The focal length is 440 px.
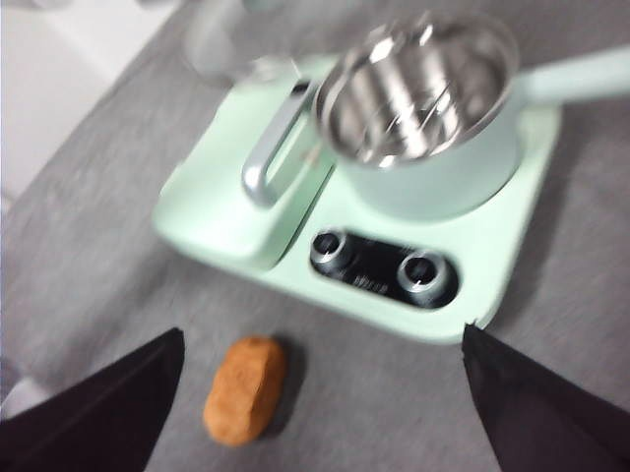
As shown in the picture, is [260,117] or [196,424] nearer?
[196,424]

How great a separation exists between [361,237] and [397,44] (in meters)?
0.160

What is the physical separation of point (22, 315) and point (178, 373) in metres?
0.629

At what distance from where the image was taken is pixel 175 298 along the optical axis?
51.8 centimetres

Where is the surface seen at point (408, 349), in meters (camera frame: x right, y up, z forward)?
(0.072, -0.098, 0.378)

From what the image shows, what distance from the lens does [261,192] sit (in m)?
0.388

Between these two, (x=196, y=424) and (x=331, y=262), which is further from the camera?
(x=196, y=424)

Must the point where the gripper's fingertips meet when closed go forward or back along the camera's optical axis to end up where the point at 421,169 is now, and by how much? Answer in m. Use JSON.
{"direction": "forward", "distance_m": 0.186}

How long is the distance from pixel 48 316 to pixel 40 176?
336 millimetres

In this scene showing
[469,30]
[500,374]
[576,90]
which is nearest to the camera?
[500,374]

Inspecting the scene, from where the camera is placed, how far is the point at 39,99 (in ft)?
4.280

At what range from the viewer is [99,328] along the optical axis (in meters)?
0.542

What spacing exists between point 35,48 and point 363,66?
1.258m

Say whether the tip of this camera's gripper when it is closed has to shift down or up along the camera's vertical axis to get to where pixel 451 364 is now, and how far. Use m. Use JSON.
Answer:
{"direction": "down", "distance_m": 0.075}

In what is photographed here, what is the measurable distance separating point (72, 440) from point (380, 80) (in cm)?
34.0

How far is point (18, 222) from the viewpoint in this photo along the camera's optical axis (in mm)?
753

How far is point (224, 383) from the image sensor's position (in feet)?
1.244

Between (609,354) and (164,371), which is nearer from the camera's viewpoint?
(164,371)

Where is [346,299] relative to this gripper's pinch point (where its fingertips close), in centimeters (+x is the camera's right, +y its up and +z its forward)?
(1.9, -2.3, 23.8)

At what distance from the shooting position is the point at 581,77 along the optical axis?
31.0 cm

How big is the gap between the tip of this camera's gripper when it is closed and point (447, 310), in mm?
222

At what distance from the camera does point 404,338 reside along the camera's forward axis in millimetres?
385

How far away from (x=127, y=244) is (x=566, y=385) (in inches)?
23.81

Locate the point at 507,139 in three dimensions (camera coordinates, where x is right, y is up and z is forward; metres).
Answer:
(0.135, 0.070, 0.325)

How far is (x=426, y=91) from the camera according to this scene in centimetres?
34.5

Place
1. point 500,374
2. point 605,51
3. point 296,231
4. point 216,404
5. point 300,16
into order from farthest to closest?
1. point 300,16
2. point 605,51
3. point 296,231
4. point 216,404
5. point 500,374

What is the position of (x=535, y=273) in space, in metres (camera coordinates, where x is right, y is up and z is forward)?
(0.175, -0.033, 0.368)
